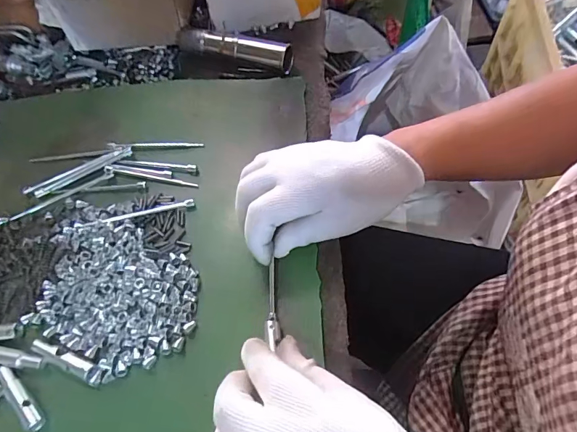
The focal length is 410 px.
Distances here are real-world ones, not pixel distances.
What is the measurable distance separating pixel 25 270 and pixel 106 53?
0.864ft

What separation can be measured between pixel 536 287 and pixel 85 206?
0.344 m

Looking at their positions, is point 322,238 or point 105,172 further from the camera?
point 105,172

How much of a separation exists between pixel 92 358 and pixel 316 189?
0.639ft

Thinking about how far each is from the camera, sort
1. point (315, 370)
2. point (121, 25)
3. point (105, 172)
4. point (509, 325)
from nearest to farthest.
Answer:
point (315, 370) < point (509, 325) < point (105, 172) < point (121, 25)

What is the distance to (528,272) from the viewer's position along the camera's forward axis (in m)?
0.253

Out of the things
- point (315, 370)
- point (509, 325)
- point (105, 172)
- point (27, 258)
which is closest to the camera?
point (315, 370)

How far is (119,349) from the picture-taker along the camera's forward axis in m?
0.286

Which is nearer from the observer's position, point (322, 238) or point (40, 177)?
point (322, 238)

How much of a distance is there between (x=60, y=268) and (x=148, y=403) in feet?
0.425

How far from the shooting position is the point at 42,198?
0.358m

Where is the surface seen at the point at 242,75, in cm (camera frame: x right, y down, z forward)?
(-4.8, -14.7, 42.5)

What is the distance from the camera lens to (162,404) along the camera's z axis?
0.884 feet

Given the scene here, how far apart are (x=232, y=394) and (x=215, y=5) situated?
0.387 metres

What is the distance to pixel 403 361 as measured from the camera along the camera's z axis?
1.452 feet

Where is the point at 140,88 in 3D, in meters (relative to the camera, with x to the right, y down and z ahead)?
(-0.149, -0.129, 0.409)

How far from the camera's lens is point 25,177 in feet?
1.226

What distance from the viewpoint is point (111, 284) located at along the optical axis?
12.14 inches

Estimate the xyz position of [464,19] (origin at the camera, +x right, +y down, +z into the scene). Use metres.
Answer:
(0.318, -0.357, 0.734)

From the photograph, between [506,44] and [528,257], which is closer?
[528,257]

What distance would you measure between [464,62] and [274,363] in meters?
0.468

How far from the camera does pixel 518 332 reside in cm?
26.0

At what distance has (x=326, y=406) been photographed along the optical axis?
0.713 ft
